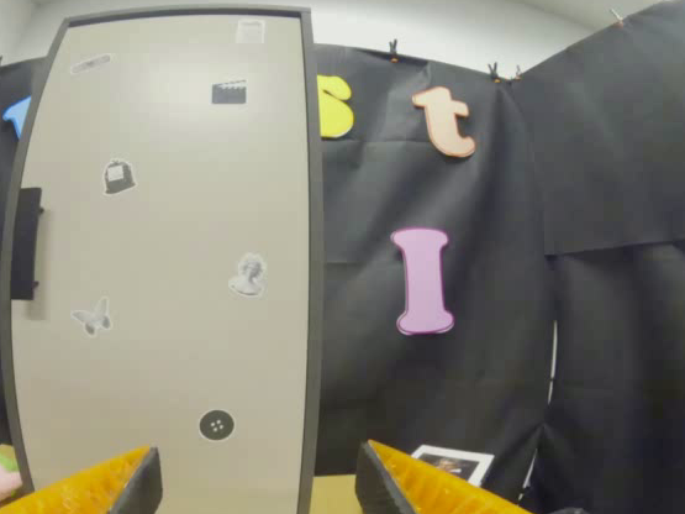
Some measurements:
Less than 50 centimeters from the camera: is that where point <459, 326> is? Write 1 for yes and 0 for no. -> 0
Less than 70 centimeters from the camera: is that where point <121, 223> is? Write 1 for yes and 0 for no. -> 1
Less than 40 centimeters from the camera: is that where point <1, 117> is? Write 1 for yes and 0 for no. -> 0
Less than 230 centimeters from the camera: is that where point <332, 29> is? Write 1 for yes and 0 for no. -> 1
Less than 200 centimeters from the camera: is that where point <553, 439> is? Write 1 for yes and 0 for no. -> 1
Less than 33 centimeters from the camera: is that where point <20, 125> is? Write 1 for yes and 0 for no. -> 0
